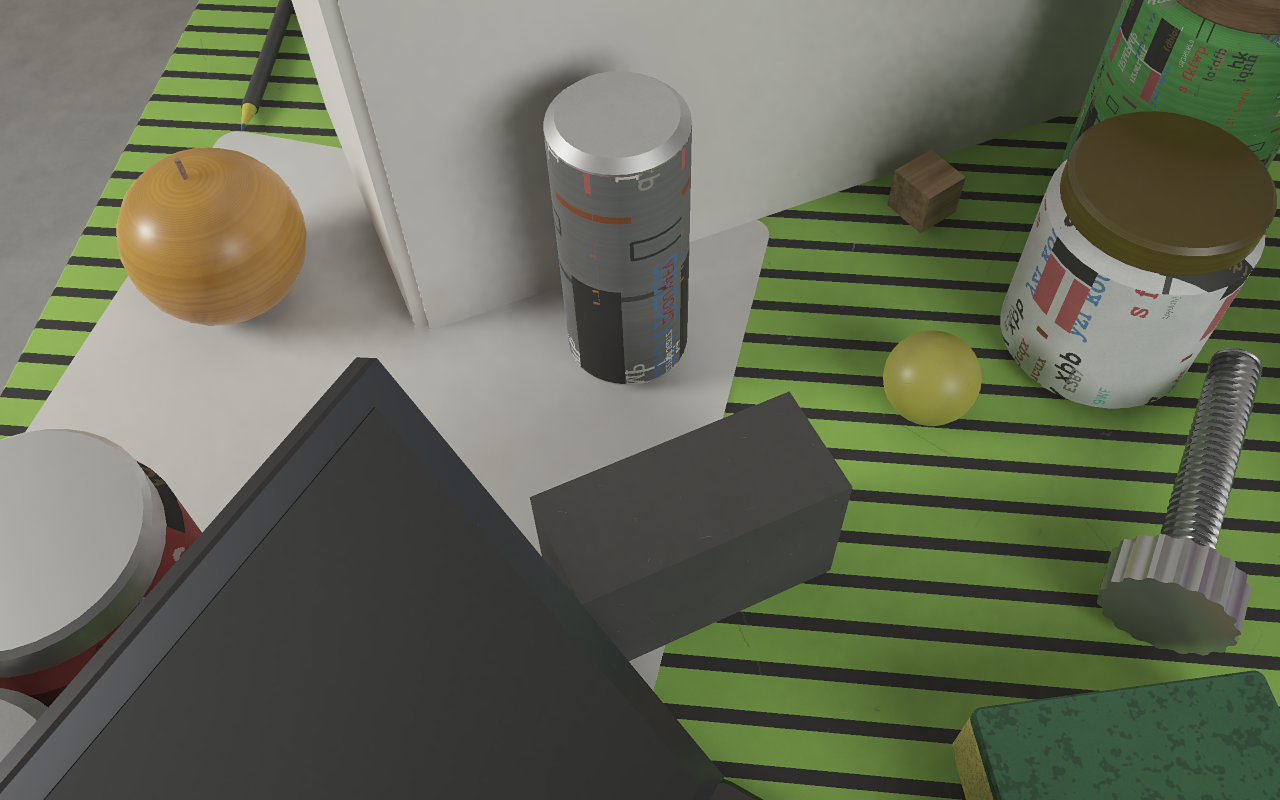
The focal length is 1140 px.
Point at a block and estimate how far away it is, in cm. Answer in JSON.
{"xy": [696, 525], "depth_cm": 38.7}
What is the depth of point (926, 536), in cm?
45.7
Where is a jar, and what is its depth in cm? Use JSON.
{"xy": [1136, 257], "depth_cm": 41.5}
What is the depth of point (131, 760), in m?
0.240
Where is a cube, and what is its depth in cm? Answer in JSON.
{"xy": [925, 191], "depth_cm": 53.1}
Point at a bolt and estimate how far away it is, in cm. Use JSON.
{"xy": [1179, 566], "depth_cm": 39.5}
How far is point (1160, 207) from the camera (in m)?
0.418
